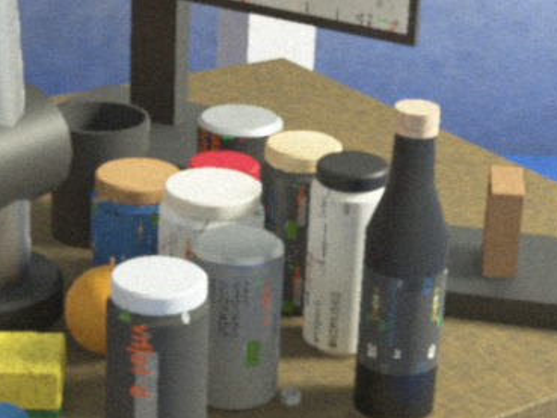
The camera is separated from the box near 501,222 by 1.36 metres.
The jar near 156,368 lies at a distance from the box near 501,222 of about 0.40 metres.
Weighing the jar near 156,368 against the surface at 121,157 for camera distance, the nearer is the jar near 156,368.
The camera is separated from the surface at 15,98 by 1.25 metres.
